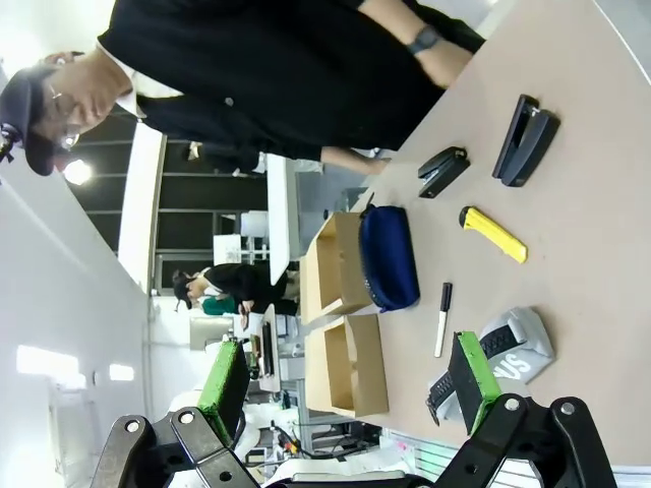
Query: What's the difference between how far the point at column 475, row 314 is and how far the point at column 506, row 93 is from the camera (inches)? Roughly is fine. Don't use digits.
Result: three inches
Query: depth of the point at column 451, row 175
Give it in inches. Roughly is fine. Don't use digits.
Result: twenty-three inches
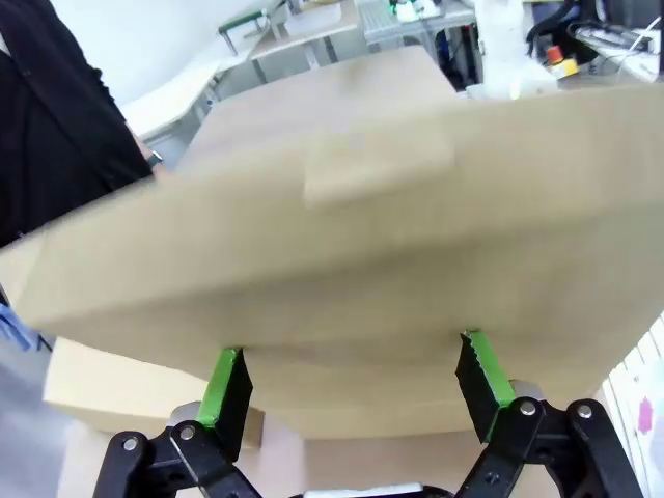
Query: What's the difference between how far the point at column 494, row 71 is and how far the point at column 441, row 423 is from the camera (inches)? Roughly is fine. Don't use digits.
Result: nineteen inches
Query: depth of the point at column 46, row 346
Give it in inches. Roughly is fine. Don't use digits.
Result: seventy-four inches
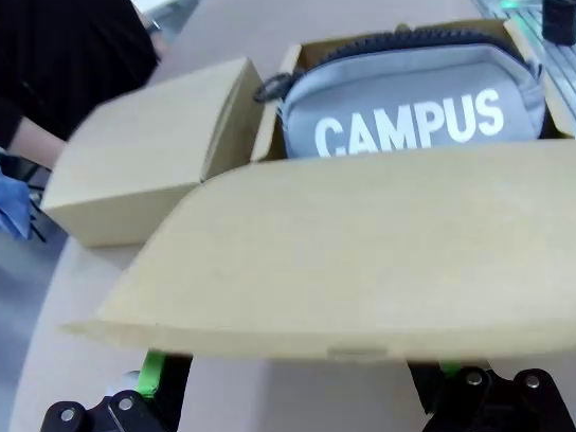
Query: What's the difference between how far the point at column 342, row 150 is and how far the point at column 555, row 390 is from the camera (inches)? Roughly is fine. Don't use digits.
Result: nine inches
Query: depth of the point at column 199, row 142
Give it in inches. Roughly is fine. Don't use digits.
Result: thirteen inches
